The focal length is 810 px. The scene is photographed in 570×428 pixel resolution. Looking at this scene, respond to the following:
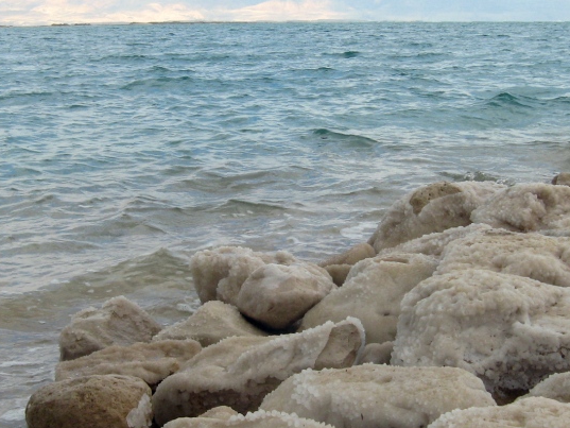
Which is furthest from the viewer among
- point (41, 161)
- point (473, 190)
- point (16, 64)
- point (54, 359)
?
point (16, 64)

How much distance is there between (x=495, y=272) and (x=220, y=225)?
13.4 ft

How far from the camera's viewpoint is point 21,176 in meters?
9.34

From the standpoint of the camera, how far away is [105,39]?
138 ft

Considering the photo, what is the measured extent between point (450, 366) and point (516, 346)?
282 millimetres

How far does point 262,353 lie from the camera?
131 inches

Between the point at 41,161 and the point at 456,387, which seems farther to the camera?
the point at 41,161

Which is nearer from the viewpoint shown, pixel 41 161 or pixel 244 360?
pixel 244 360

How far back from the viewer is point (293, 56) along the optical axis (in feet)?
87.5

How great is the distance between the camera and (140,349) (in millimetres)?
3870

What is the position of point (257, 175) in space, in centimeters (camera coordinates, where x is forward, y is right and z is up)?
(918, -31, 42)

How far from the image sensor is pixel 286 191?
27.7 ft

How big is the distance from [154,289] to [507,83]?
13.4m

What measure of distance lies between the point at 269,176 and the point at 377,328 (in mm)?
5576

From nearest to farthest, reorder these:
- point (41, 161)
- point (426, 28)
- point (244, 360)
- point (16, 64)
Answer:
point (244, 360)
point (41, 161)
point (16, 64)
point (426, 28)

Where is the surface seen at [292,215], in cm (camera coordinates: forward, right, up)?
(746, 7, -1)

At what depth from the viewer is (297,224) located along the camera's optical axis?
711cm

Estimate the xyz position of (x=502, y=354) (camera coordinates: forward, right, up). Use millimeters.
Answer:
(2947, 800, -515)

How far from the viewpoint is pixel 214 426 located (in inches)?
104

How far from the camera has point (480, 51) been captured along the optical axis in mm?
28892

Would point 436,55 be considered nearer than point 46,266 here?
No

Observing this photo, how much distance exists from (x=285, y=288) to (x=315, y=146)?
6.94 metres

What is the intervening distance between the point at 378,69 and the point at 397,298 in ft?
59.3
